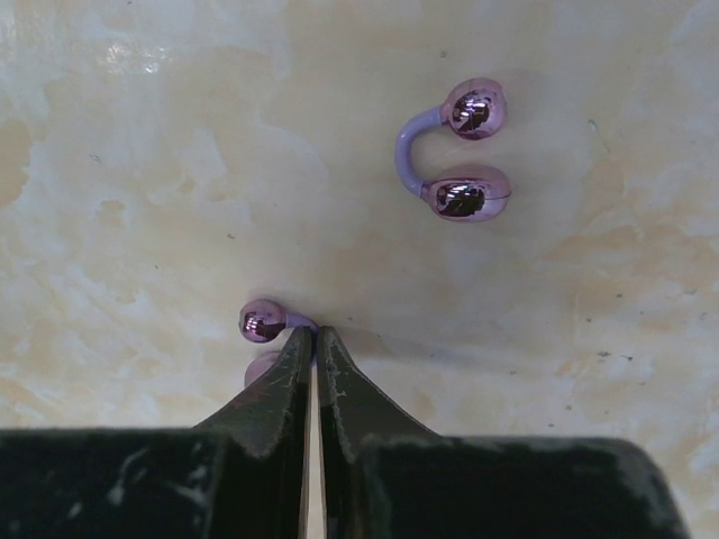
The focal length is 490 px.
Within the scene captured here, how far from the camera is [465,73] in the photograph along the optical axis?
0.106 meters

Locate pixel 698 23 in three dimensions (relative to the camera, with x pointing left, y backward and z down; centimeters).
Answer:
(-6.7, -10.0, -4.9)

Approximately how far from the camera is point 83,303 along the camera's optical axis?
149 mm

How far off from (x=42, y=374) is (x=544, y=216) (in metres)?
0.177

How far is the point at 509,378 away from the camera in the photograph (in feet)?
0.517

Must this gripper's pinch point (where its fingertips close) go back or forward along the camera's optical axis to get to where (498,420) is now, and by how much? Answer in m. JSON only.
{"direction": "forward", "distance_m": 0.021}

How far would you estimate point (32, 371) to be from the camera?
169mm

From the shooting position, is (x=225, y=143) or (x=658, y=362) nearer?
(x=225, y=143)

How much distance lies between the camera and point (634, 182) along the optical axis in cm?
11.9

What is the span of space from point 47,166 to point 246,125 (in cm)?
5.6

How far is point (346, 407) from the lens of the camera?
87 mm

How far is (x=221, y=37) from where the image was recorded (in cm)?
10.4

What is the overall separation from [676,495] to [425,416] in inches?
4.08

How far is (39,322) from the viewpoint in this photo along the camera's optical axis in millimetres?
155

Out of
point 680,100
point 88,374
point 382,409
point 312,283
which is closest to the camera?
point 382,409

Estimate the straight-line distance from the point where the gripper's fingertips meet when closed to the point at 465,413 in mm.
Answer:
61

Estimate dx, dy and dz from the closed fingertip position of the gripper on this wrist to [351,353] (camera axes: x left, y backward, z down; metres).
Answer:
(-0.011, -0.007, 0.005)

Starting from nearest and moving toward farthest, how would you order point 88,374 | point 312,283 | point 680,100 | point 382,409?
point 382,409
point 680,100
point 312,283
point 88,374

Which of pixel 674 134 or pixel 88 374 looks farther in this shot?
pixel 88 374

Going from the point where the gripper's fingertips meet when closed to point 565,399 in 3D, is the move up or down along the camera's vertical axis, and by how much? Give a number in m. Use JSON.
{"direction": "down", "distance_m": 0.021}

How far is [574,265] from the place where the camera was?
133 mm

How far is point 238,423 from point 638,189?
0.105 metres

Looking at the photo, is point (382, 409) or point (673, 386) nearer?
point (382, 409)

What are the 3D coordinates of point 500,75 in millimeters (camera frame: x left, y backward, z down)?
(-30, -106, -42)

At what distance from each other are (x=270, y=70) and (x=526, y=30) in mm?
54

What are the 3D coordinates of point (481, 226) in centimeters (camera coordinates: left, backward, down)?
(-3.1, -12.7, -1.1)

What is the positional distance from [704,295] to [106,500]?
0.501 feet
